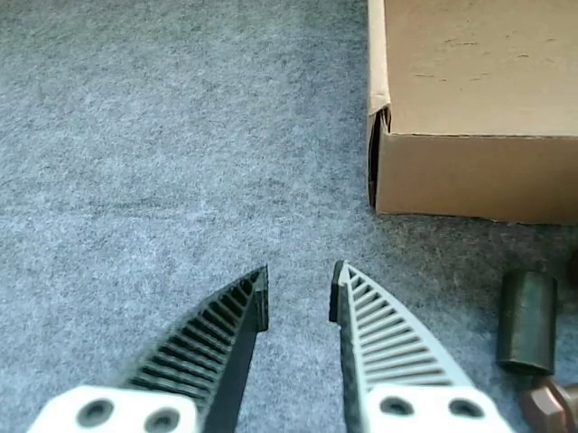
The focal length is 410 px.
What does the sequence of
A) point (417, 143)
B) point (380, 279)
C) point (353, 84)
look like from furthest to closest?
point (353, 84), point (380, 279), point (417, 143)

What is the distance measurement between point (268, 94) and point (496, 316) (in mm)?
146

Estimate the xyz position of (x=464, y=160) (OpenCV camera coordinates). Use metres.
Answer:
(0.059, -0.017, 0.132)

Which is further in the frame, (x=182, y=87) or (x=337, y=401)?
(x=182, y=87)

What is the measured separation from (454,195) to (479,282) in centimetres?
3.6

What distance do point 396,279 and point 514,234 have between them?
0.165ft

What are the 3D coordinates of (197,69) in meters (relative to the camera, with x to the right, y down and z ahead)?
(-0.047, -0.079, 0.227)

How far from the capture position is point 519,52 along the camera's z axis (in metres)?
0.196

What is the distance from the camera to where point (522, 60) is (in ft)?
0.637

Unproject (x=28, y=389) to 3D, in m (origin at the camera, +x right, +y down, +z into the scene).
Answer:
(-0.099, 0.069, 0.159)

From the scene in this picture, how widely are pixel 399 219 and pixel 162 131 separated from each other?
12.5 centimetres

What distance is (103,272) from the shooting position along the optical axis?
17.8 centimetres

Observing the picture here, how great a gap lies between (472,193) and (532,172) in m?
0.021

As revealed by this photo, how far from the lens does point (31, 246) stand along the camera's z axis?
188 millimetres

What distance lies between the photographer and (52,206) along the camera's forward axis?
0.197 m

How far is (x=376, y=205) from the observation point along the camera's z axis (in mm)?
168

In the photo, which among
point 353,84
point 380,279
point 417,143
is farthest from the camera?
point 353,84

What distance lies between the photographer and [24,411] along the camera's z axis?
0.511 feet

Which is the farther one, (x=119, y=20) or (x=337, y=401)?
(x=119, y=20)

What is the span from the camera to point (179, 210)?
188mm

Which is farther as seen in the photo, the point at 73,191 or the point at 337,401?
the point at 73,191

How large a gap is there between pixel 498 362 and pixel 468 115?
0.105 m

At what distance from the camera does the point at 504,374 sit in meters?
0.144
